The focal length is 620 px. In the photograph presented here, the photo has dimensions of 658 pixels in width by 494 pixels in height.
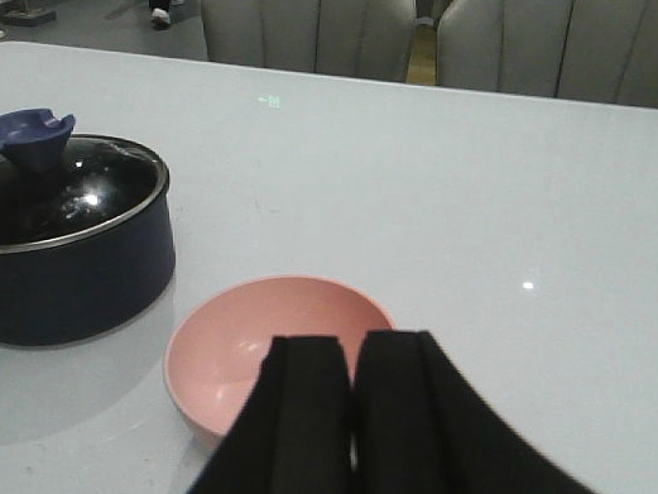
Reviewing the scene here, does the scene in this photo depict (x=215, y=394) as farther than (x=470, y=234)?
No

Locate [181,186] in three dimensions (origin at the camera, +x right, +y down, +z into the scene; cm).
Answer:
(-15.2, -6.2, 63.9)

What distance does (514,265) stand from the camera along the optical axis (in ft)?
1.717

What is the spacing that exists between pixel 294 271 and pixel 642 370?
26.4 cm

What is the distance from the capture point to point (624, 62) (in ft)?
3.756

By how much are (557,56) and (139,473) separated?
1.138 meters

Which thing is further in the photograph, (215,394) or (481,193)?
(481,193)

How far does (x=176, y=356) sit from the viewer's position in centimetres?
36.0

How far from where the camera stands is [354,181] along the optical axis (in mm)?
649

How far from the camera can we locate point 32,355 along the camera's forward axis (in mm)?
439

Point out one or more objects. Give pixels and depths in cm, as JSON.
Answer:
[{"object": "pink bowl", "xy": [254, 340], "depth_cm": 40.7}]

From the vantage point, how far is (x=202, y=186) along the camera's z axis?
63.9 cm

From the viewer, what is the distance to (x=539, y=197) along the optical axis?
0.617 metres

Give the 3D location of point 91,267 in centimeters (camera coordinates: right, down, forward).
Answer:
(-15.6, 1.3, 41.4)

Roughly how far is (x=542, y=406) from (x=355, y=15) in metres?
1.100

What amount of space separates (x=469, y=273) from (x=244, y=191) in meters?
0.246

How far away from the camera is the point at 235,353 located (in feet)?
1.312
